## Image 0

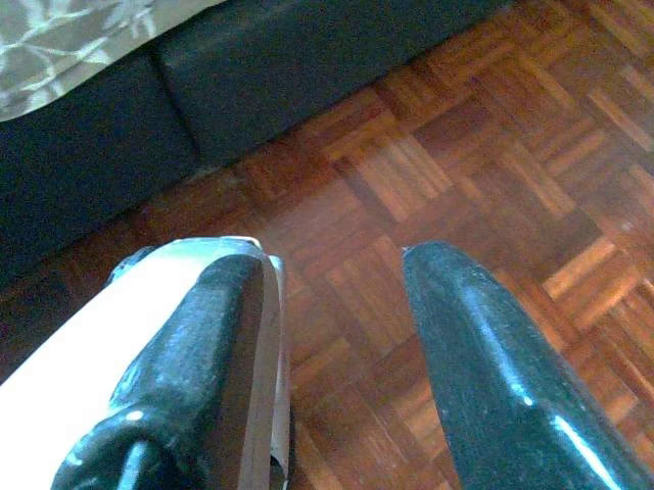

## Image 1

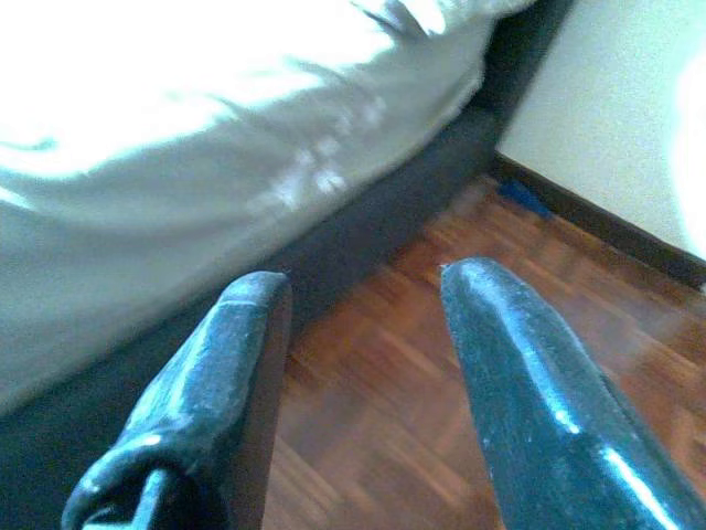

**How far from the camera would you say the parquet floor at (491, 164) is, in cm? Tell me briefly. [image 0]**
Maybe 70.6 cm.

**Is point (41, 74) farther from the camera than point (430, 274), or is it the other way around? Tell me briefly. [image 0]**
Farther: point (41, 74)

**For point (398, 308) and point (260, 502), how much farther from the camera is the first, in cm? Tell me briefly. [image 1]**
79.6 cm behind.

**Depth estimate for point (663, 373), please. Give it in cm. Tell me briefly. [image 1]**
It's about 84.0 cm away.

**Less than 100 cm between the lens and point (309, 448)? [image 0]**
yes

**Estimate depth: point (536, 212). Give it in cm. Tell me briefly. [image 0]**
It's about 68.4 cm away.

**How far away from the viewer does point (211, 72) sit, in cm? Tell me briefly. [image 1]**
About 36.2 cm.

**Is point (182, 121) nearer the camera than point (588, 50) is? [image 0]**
yes

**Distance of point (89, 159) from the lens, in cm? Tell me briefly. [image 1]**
Its depth is about 28.4 cm.

